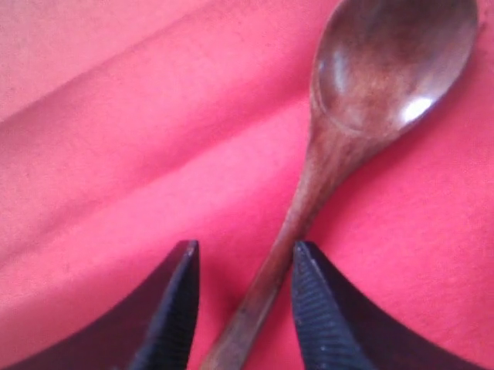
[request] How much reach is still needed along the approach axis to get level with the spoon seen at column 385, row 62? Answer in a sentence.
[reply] I'd say 0.017 m.
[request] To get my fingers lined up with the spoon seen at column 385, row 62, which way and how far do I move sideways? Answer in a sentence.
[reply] It comes to 0.040 m to the right.
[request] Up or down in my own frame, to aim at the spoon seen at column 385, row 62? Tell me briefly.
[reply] Up.
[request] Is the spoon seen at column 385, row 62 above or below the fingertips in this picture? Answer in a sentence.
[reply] The spoon seen at column 385, row 62 appears above the fingertips in the picture.
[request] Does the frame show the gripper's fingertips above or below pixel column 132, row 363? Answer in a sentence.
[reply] The gripper's fingertips appear above pixel column 132, row 363 in the frame.
